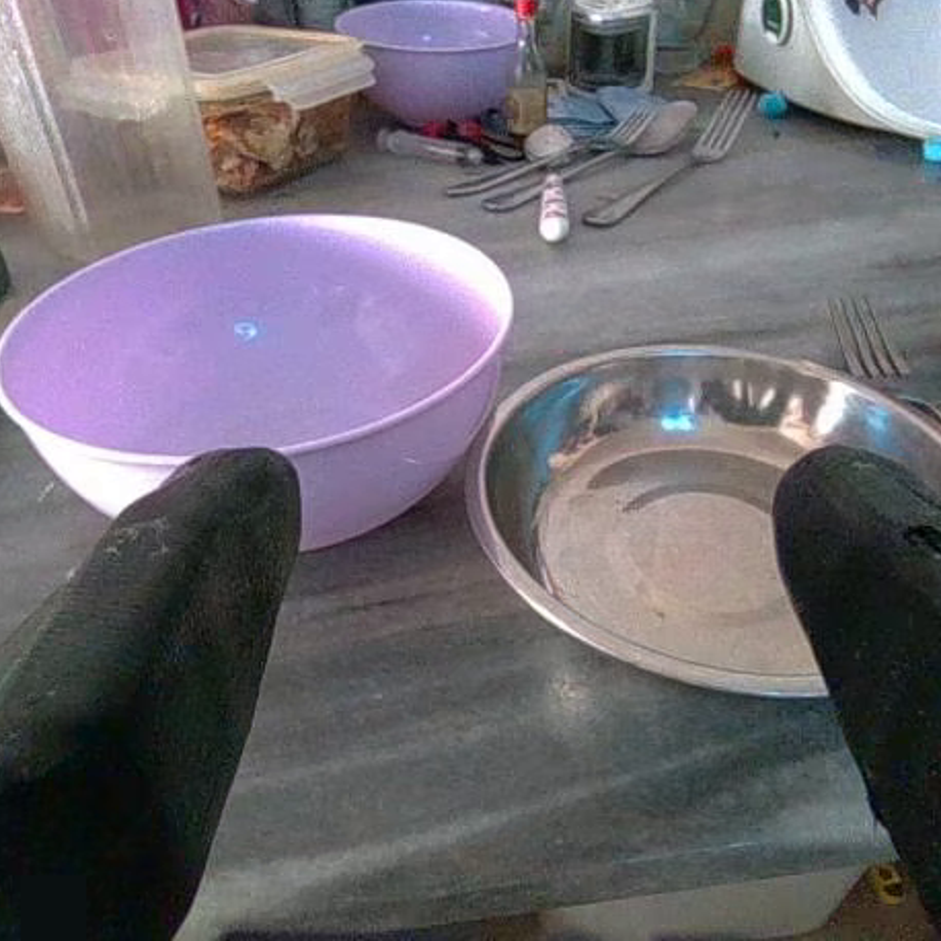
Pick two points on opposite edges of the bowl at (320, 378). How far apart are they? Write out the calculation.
Physical span ≈ 13.4 cm
Edge pixels: (11, 325), (487, 408)
Span in the image = √((487 - 11)² + (408 - 325)²) = 483 px
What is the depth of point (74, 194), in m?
0.356
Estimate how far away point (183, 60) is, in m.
0.363
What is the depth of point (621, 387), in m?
0.263
